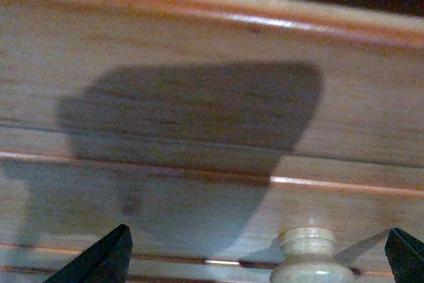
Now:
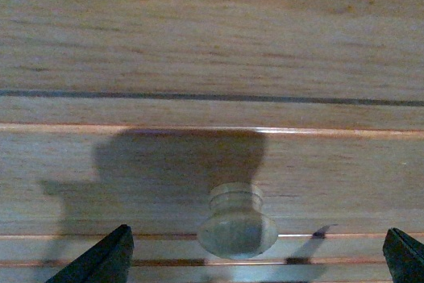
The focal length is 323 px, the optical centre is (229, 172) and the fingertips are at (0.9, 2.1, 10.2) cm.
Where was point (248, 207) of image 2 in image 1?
[326, 254]
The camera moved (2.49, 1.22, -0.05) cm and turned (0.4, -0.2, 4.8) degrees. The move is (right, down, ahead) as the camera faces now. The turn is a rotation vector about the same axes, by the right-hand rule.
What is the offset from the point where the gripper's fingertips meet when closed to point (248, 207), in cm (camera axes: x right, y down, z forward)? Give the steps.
In image 1: (326, 254)
Lens distortion: small
Without the rotation = (326, 254) rotated by (-0.4, 0.2, -4.8) degrees = (334, 248)
Parallax in x = 334 − 248 = 86 px
Pixels from centre = 334 − 229 = 105 px
Depth = (focal length × move right − pixels from centre × move ahead) ÷ parallax = (323 × 2.49 − 105 × (-0.05)) ÷ 86 = (804.27 − (-5.25)) ÷ 86 = 809.52 ÷ 86 = 9.4 cm
Right of the camera = (x − centre x) × depth ÷ focal length = (248 − 229) × 9.4 ÷ 323 = 0.6 cm
Down from the camera = (y − centre y) × depth ÷ focal length = (207 − 172) × 9.4 ÷ 323 = 1.0 cm
Offset = (right, down, depth) − fingertips = (0.6, 1.0, 9.4) − (0.9, 2.1, 10.2) = (-0.3, -1.1, -0.8) cm
Between the fingers? maybe
